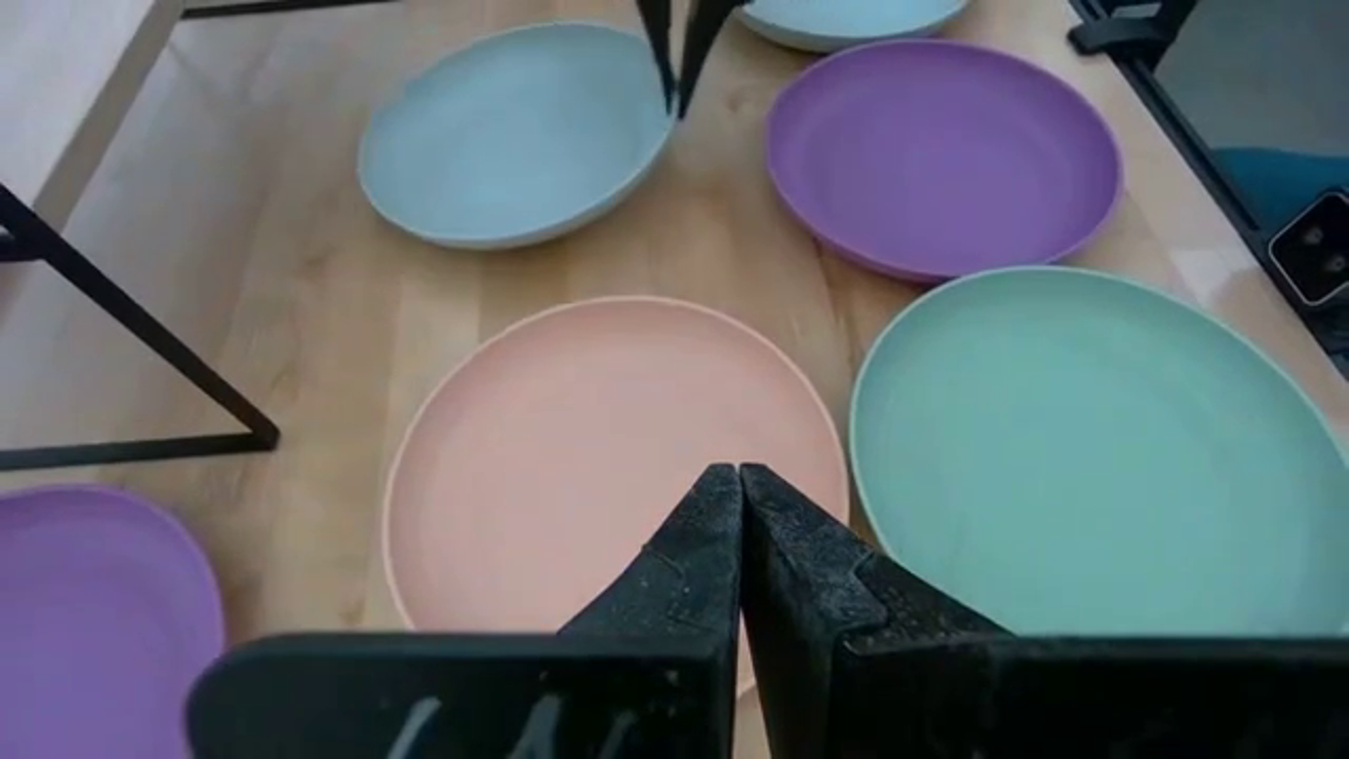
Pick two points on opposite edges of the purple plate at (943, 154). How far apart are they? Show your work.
Physical size ≈ 19.2 cm
Edge pixels: (768, 160), (1120, 160)
Size in the image = 1120 - 768 = 352 px
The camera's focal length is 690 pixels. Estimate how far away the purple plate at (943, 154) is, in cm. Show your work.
Distance from the camera = focal length × physical size / size in the image = 690 × 19.2 / 352 = 37.6 cm
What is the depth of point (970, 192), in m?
0.393
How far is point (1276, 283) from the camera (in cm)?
35.0
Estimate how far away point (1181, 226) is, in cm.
37.6
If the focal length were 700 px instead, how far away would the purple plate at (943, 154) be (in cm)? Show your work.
Distance from the camera = focal length × physical size / size in the image = 700 × 19.2 / 352 = 38.2 cm
